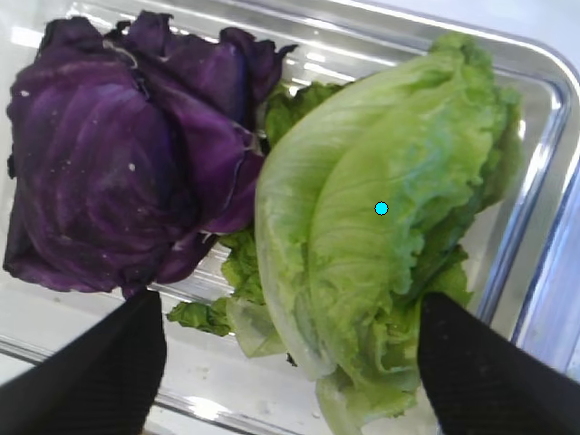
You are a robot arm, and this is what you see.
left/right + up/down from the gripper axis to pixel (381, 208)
right by 2.4 cm, up by 3.0 cm
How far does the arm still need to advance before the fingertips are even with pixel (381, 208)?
1.1 cm
